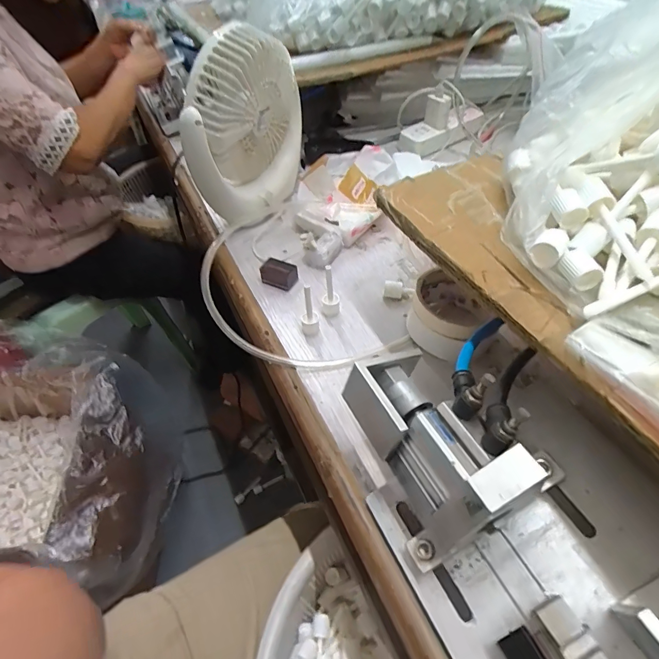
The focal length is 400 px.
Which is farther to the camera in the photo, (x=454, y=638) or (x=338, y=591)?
(x=338, y=591)

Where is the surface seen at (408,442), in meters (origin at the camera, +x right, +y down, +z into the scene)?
(0.051, 0.073, 0.264)

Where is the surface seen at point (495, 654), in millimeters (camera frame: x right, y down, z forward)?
(95, 186, 231)

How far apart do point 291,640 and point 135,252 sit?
772 millimetres

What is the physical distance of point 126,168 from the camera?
1.028 m

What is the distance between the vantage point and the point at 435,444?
0.241 metres

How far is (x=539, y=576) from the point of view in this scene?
24.3cm

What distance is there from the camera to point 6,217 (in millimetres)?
717

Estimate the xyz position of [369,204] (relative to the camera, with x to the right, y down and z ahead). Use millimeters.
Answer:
(53, -167, 541)

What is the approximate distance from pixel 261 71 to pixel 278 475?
879mm

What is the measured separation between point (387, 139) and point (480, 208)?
45.0cm

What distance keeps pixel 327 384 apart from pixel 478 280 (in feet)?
0.580

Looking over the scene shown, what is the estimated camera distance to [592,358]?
0.691 feet

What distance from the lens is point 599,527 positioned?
245mm

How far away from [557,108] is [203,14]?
3.438 feet

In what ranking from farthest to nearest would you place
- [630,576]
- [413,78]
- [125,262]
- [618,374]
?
[125,262], [413,78], [630,576], [618,374]

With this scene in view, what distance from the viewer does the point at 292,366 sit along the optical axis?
39.5 cm

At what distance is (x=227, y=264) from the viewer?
1.588 ft

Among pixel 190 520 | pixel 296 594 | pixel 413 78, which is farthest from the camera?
pixel 190 520

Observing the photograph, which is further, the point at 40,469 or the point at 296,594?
the point at 40,469

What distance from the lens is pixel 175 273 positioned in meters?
0.926

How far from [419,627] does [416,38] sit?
765 mm

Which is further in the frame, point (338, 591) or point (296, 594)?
point (338, 591)
